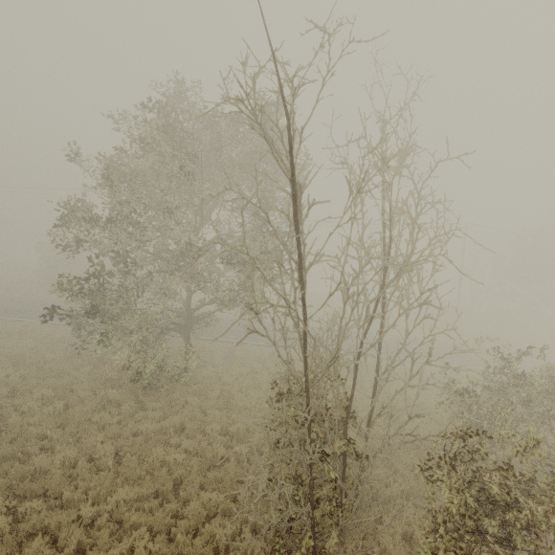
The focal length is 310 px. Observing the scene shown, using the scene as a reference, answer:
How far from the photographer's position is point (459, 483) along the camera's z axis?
493 cm

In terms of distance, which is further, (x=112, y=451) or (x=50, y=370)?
(x=50, y=370)

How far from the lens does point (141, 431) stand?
11363 millimetres

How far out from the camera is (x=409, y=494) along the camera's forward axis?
9.47 metres

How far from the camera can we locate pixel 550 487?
15.9ft

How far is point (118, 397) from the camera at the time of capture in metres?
12.9

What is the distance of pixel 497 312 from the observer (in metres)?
34.4

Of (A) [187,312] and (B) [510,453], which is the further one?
(A) [187,312]

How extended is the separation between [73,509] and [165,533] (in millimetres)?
2499

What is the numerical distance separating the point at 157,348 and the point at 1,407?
5.92 metres

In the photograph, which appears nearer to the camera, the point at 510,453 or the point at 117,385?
the point at 510,453

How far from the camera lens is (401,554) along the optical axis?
23.7 feet

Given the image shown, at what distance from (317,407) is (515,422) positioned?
7.57 meters

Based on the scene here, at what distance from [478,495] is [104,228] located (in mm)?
12786

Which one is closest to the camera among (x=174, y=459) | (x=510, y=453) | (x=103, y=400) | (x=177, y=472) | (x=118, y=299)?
(x=510, y=453)

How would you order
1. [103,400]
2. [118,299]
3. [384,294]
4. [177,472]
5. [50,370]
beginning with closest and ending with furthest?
[384,294], [177,472], [118,299], [103,400], [50,370]

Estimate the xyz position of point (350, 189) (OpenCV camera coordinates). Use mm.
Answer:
(981, -1168, 4011)

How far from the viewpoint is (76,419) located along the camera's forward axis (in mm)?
11002

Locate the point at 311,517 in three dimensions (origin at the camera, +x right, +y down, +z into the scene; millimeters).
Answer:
(700, 4830, 6271)

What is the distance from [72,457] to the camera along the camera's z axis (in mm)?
9528

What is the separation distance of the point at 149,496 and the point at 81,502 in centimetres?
166
